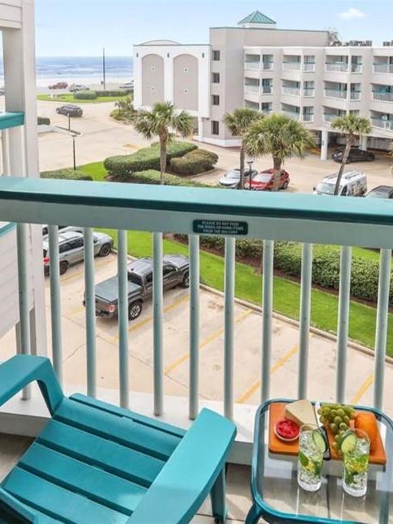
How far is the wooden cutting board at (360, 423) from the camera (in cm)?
111.7
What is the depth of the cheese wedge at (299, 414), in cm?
117.6
